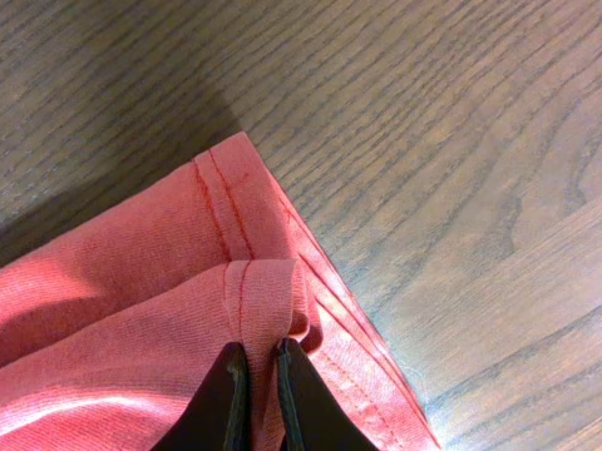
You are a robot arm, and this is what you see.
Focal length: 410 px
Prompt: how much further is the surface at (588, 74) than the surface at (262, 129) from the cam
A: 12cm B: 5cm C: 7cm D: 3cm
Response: D

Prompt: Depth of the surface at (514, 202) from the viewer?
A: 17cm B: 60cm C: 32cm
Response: A

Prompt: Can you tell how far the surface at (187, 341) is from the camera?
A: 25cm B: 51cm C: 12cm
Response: C

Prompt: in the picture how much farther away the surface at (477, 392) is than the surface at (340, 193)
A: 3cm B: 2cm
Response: A

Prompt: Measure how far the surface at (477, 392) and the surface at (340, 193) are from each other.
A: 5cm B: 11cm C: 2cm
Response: B

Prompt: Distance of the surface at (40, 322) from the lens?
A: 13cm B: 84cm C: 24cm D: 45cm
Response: A

